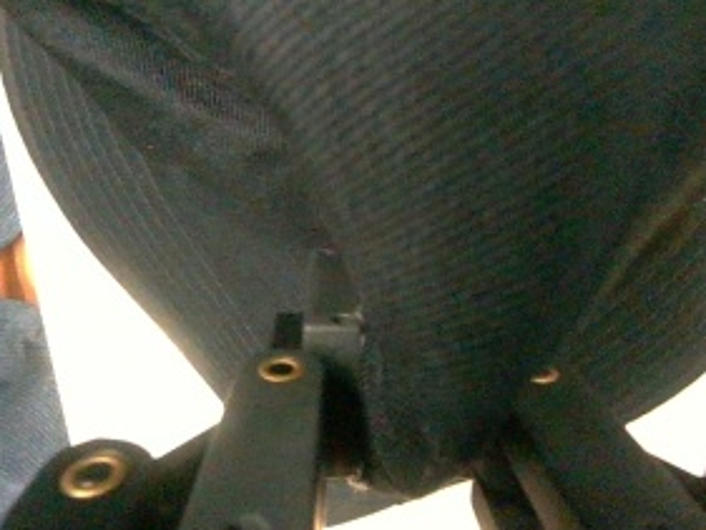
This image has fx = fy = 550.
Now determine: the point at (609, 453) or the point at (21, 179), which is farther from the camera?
the point at (21, 179)

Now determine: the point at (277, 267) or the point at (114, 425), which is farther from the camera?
the point at (114, 425)

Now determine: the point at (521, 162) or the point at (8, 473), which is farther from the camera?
the point at (8, 473)

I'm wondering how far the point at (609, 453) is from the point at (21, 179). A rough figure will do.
0.35 meters

